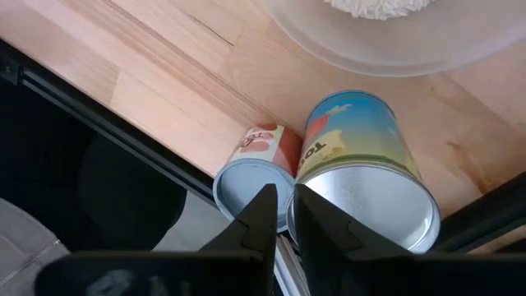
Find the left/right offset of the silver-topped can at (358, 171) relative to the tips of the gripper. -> 2.9cm to the right.
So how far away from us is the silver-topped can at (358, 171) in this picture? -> ~10.9cm.
